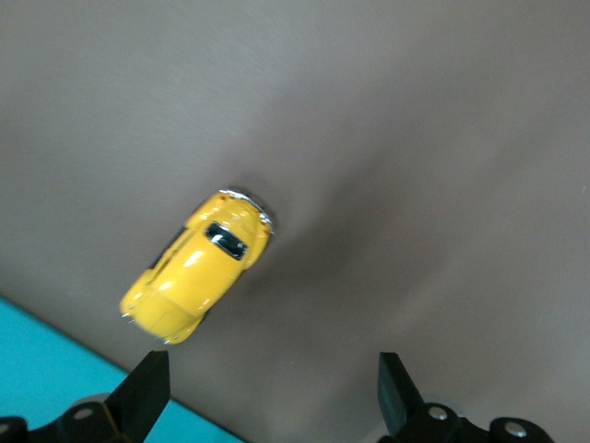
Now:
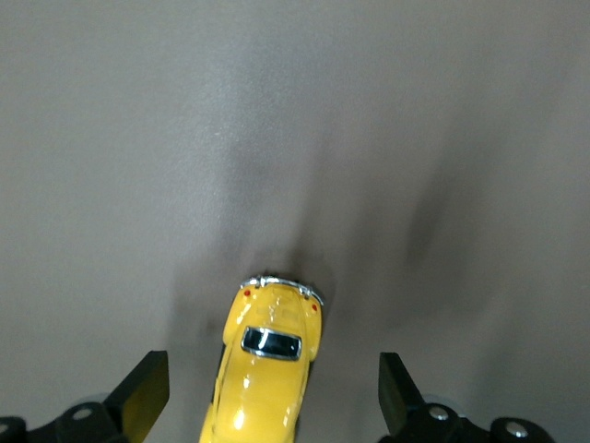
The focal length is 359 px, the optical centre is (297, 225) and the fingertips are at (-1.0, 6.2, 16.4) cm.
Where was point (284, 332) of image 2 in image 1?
[238, 237]
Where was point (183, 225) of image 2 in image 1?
[201, 129]
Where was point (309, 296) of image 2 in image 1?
[265, 223]
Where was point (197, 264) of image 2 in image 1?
[194, 159]
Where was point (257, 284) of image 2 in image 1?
[233, 196]
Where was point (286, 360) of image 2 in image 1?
[230, 255]
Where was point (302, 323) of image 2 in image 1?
[252, 238]
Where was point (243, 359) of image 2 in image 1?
[201, 239]
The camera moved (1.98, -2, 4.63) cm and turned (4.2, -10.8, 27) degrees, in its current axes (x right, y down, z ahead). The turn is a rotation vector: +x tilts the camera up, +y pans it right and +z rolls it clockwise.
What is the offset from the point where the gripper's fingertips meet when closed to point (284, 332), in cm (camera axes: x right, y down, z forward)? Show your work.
Match in image 1: (238, 237)
Lens distortion: small
Without the rotation = (238, 237) rotated by (-4.2, 10.8, -27) degrees = (321, 272)
Shift in y = 272 − 332 = -60 px
Pixels from centre = 272 − 225 = 47 px
Depth = (focal length × move down − pixels from centre × move ahead) ÷ shift = (359 × (-2) − 47 × 4.63) ÷ (-60) = (-718 − 217.61) ÷ (-60) = -935.61 ÷ (-60) = 15.6 cm
Right of the camera = (x − centre x) × depth ÷ focal length = (284 − 297) × 15.6 ÷ 359 = -0.6 cm
Down from the camera = (y − centre y) × depth ÷ focal length = (332 − 225) × 15.6 ÷ 359 = 4.6 cm
From the fingertips = (right, down, depth) − fingertips = (-0.6, 4.6, 15.6) − (-1.0, 6.2, 16.4) = (0.4, -1.6, -0.8) cm
If I closed now, would that point be between the fingertips? maybe
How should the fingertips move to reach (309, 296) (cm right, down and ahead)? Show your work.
Match in image 1: (265, 223)
Lens distortion: small
Without the rotation = (265, 223) rotated by (-4.2, 10.8, -27) degrees = (339, 248)
Shift in y = 248 − 296 = -48 px
Pixels from centre = 248 − 225 = 23 px
Depth = (focal length × move down − pixels from centre × move ahead) ÷ shift = (359 × (-2) − 23 × 4.63) ÷ (-48) = (-718 − 106.49) ÷ (-48) = -824.49 ÷ (-48) = 17.2 cm
Right of the camera = (x − centre x) × depth ÷ focal length = (309 − 297) × 17.2 ÷ 359 = 0.6 cm
Down from the camera = (y − centre y) × depth ÷ focal length = (296 − 225) × 17.2 ÷ 359 = 3.4 cm
From the fingertips = (right, down, depth) − fingertips = (0.6, 3.4, 17.2) − (-1.0, 6.2, 16.4) = (1.6, -2.8, 0.8) cm
If I closed now, would that point be between the fingertips? no
